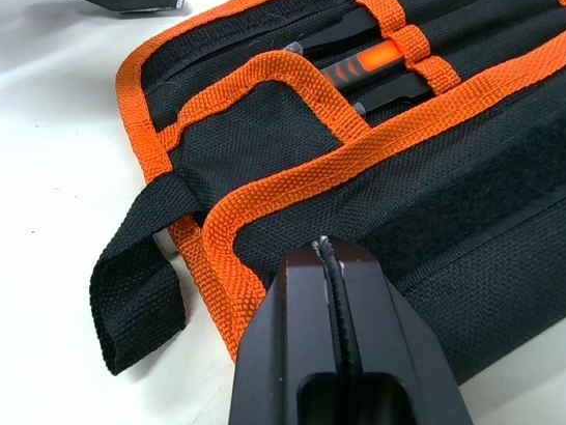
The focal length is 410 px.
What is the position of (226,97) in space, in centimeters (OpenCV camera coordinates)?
(-1.8, -3.7, 13.4)

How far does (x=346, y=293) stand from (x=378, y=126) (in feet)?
0.20

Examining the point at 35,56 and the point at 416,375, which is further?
the point at 35,56

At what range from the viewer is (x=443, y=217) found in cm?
10.3

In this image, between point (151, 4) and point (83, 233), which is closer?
point (83, 233)

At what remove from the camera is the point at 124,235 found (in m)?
0.10

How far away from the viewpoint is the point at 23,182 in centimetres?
14.3

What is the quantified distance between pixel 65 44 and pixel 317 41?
0.381 feet

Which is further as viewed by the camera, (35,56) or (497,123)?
(35,56)

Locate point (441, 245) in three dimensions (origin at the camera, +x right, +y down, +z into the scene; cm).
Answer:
(3.9, 0.8, 10.1)

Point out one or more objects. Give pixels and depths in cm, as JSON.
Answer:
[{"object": "black strap", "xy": [137, 290], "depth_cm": 10.2}]

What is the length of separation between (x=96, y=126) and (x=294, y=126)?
0.08m

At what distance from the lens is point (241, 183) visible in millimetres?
117

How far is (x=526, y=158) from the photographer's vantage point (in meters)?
0.11

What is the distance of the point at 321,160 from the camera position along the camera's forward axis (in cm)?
11.2

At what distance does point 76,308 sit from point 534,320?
120 mm

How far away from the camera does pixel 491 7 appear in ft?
0.46

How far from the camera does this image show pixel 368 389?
0.06 meters
